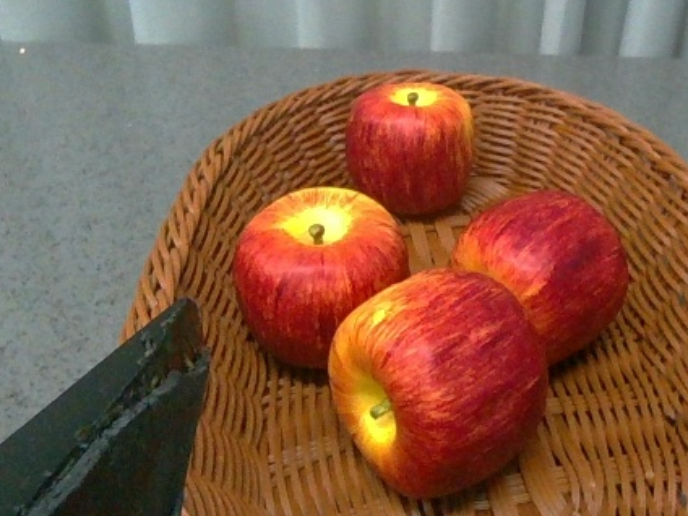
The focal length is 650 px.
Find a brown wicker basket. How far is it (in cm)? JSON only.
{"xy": [643, 456], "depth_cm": 23.5}
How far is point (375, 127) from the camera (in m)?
0.329
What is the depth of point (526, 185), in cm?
38.5
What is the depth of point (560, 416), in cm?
25.2
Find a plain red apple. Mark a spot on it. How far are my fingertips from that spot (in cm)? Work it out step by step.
Where the fingertips would meet: pixel (460, 306), depth ≈ 10.2 cm
Plain red apple: pixel (438, 370), depth ≈ 19.2 cm
Ahead = object depth - fingertip depth = 19.2 - 10.2 = 9.0 cm
Right of the fingertips ≈ 0.1 cm
Down from the fingertips ≈ 3.8 cm
Straight-line distance = √(ahead² + right² + down²) = √(9.0² + 0.1² + 3.8²) = 9.8 cm
